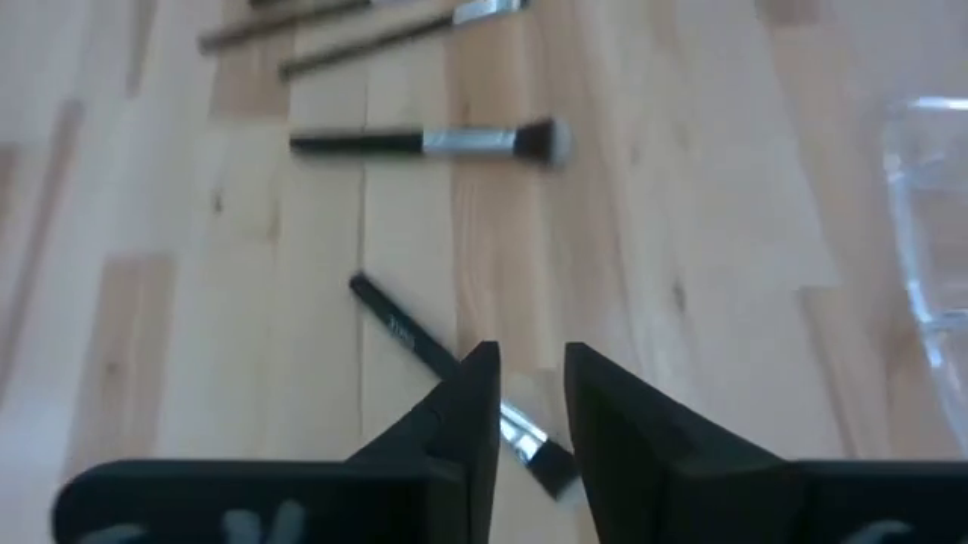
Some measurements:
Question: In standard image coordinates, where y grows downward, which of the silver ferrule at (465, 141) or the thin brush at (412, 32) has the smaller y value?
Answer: the thin brush

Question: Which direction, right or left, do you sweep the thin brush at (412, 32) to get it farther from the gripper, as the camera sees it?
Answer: left

